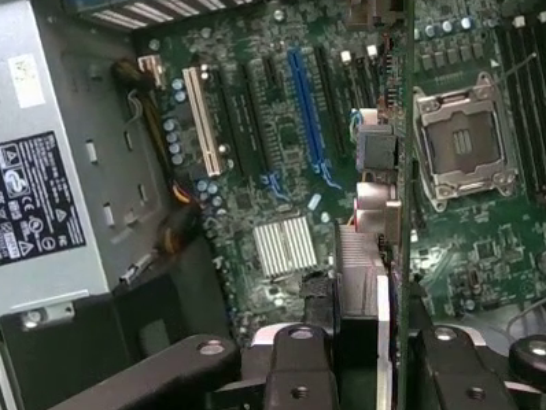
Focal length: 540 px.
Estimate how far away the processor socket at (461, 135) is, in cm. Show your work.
True size: about 8.3 cm
Opposite edges: (452, 92), (474, 193)
Size in the image = sqrt((474 - 452)^2 + (193 - 92)^2) = 103 px
Depth = focal length * true size / size in the image = 540 * 8.3 / 103 = 43.5 cm
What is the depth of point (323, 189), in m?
0.44
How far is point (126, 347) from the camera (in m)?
0.29
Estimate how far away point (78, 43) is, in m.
0.33
